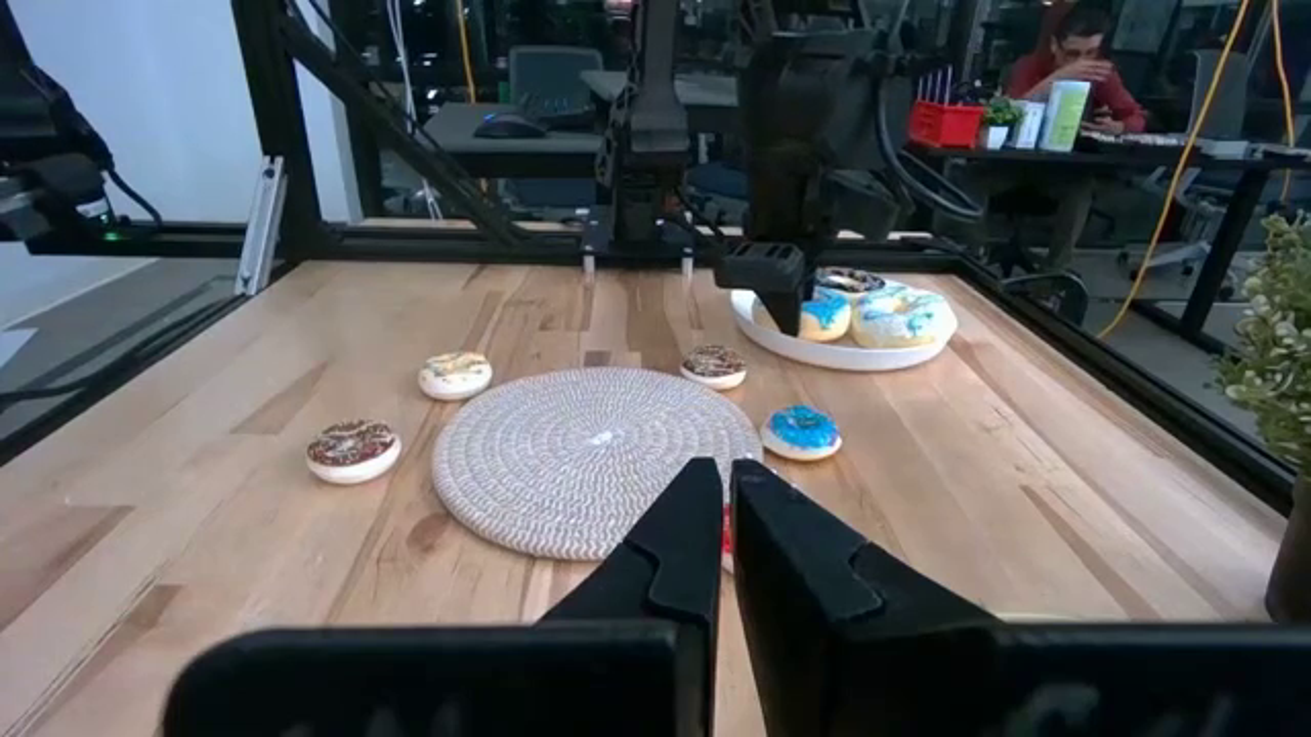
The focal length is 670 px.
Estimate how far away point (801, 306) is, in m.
0.541
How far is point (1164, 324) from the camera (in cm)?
293.7
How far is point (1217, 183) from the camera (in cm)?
285.4
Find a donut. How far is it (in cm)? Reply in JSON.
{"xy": [353, 451], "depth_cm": 37.3}
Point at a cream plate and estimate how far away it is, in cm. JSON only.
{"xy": [840, 357], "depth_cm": 51.1}
